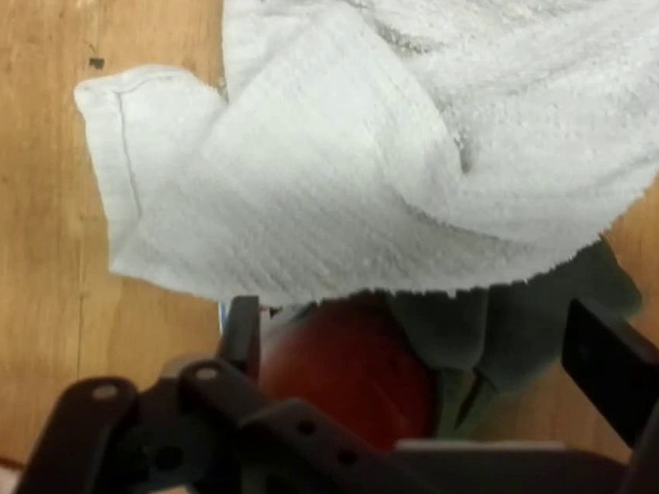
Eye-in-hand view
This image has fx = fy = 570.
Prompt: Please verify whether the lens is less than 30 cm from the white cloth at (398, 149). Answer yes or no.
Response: yes

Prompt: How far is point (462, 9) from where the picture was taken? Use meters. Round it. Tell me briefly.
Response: From the viewpoint of this photo, point (462, 9) is 0.19 m away.

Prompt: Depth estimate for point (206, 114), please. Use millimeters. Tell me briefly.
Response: The depth of point (206, 114) is 220 mm.

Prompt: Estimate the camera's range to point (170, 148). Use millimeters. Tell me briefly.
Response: From where the picture was taken, point (170, 148) is about 225 mm away.

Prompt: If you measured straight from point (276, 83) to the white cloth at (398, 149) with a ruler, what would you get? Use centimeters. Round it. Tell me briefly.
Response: Straight-line distance, point (276, 83) to the white cloth at (398, 149): 5 cm.

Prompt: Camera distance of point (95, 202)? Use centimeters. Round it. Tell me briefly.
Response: The range from the camera to point (95, 202) is 24 cm.

